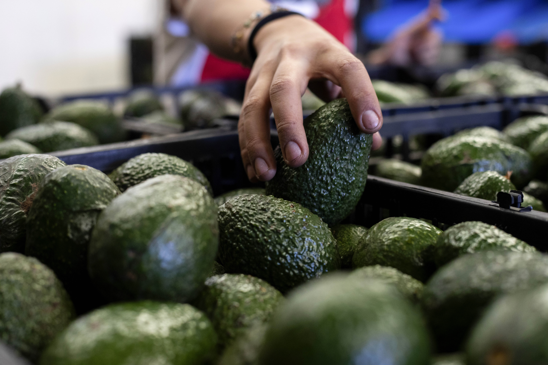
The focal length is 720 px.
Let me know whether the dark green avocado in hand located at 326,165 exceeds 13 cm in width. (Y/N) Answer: N
